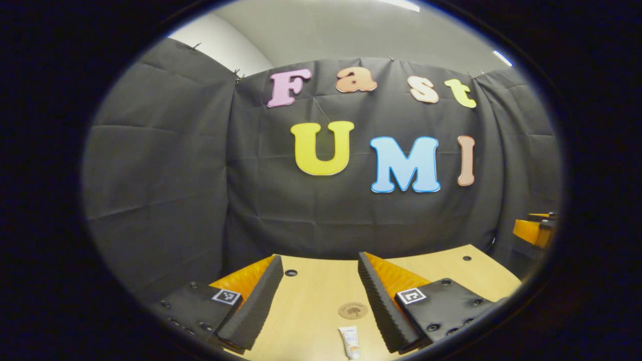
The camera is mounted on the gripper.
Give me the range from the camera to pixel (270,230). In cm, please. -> 99.4cm
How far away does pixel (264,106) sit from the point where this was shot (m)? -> 1.085m
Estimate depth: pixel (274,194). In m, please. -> 1.002m
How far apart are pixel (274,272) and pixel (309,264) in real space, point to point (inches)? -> 26.3in
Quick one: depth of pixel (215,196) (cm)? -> 95.7cm
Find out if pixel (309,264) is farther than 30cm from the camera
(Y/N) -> Y
